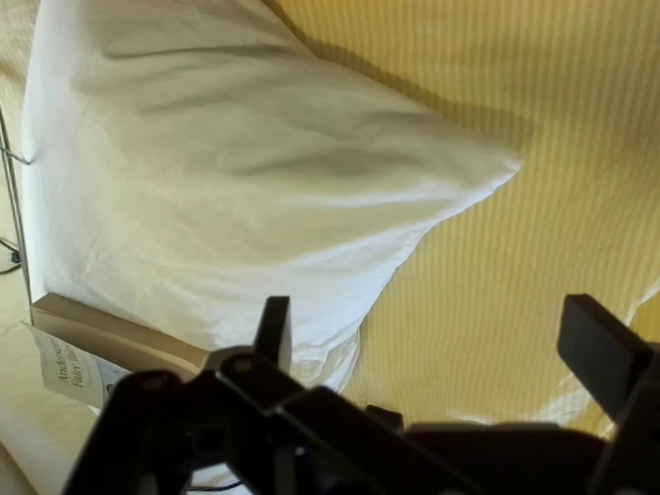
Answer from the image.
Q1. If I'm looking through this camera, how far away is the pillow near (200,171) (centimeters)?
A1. 38.3

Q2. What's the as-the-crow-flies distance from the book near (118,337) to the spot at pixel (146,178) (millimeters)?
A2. 170

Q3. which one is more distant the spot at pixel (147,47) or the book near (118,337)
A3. book near (118,337)

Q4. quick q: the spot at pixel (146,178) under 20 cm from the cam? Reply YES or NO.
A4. NO

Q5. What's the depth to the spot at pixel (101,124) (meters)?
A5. 0.392

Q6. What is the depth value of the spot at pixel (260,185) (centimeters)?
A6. 38.0

